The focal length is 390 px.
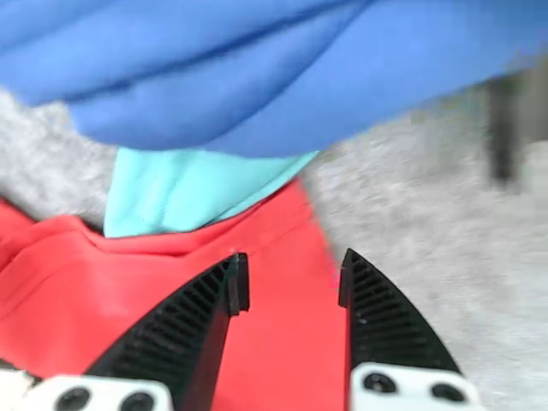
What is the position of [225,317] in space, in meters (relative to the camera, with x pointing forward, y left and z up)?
(0.114, 0.011, -0.034)

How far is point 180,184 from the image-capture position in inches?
5.88

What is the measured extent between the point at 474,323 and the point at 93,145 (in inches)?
6.90

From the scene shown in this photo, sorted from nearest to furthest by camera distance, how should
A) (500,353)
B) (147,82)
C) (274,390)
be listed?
(147,82) < (500,353) < (274,390)

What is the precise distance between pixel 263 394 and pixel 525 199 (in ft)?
0.529

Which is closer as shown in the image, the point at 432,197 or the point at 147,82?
the point at 147,82

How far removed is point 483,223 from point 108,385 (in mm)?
135

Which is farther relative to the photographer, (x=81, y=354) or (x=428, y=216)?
(x=81, y=354)

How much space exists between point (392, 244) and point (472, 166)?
4.1 centimetres

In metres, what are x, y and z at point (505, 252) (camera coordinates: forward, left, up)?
(0.151, -0.094, -0.019)

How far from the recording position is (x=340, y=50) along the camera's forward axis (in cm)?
6.3

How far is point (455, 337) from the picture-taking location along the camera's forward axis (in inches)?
7.02

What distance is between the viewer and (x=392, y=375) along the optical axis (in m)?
0.077

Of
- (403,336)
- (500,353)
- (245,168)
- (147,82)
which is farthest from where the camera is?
(500,353)

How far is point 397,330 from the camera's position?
0.091m

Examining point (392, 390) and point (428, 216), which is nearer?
point (392, 390)

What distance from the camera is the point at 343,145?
5.33 inches

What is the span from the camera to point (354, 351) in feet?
0.280

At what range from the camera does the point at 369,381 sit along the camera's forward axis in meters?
0.076

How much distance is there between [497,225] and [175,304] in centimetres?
12.0

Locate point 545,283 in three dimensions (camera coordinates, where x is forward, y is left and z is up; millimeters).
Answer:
(157, -114, -33)

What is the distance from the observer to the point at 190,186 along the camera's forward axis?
14.9 cm

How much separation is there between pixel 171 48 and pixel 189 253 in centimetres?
11.7
